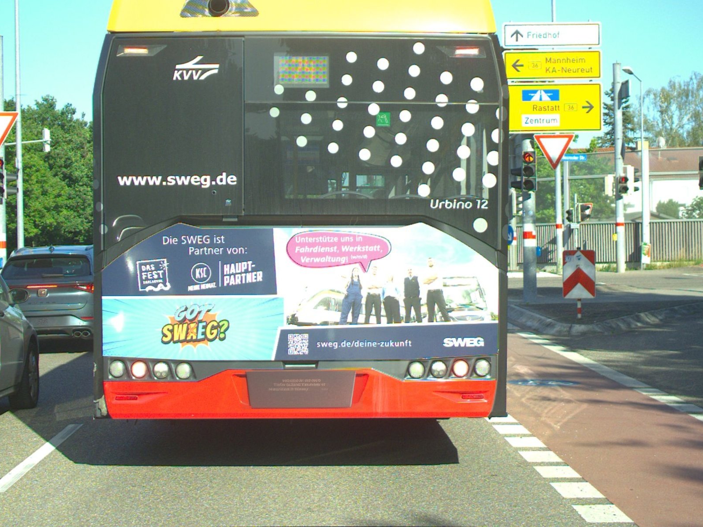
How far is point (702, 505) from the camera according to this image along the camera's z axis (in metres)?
8.59

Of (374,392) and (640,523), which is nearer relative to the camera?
(640,523)

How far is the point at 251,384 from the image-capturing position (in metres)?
9.11

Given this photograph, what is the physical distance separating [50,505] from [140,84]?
8.29 feet

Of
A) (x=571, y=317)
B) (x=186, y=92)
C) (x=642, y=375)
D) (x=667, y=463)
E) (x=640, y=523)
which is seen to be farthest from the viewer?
(x=571, y=317)

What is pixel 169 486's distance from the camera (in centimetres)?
927

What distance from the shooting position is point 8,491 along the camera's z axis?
8.94m

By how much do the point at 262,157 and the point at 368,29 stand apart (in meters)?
1.00

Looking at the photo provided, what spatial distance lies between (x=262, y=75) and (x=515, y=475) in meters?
3.03

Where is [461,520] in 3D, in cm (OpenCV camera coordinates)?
(59, 137, 812)

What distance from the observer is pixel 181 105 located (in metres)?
9.03

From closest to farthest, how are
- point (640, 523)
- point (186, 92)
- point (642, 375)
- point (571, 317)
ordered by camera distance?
point (640, 523) < point (186, 92) < point (642, 375) < point (571, 317)

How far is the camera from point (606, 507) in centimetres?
854

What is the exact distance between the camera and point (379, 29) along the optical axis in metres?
9.04

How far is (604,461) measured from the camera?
10238 millimetres

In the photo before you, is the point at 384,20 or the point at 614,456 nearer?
the point at 384,20

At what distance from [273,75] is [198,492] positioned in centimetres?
253

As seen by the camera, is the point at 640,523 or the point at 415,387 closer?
the point at 640,523

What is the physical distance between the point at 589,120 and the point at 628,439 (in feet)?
65.4

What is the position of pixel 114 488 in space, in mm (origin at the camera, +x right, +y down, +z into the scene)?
(-1433, 1351, 9102)

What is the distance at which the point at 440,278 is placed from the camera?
9068 millimetres

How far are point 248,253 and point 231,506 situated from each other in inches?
60.5

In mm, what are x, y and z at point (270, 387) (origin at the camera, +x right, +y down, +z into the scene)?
(-491, 749, 9139)
